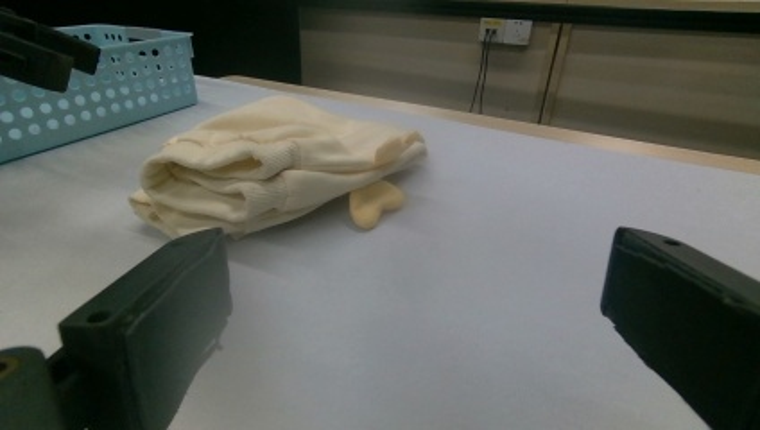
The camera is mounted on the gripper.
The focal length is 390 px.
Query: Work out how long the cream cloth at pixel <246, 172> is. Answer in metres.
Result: Approx. 0.193 m.
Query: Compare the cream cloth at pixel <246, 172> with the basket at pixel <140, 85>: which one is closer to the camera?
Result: The cream cloth.
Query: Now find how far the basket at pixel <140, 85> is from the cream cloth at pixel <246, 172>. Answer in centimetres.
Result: Approx. 29.7 cm.
